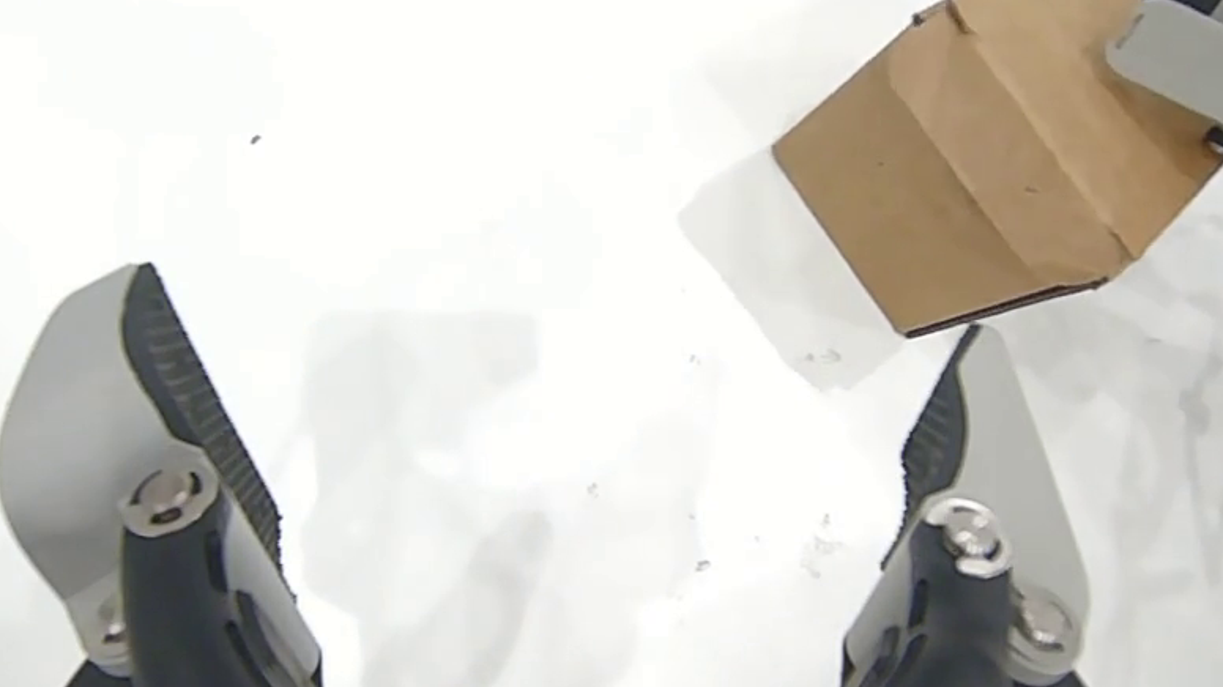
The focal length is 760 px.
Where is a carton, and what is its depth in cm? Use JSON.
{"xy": [971, 180], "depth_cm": 21.1}
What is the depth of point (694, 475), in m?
0.237
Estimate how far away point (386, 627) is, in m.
0.208
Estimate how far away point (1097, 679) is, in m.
0.246
